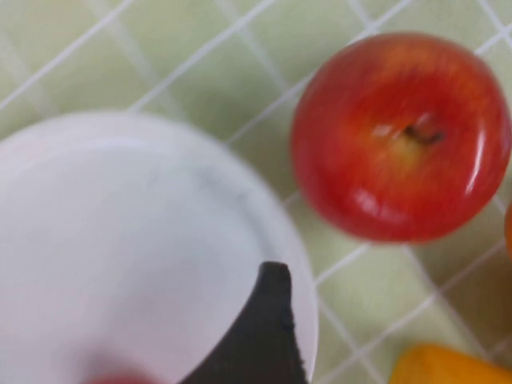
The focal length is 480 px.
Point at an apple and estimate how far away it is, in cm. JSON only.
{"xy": [401, 130], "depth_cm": 16.4}
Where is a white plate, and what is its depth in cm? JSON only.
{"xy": [139, 230], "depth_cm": 22.8}
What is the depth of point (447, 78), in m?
0.163
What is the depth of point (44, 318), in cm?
23.2
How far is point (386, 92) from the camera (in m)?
0.164
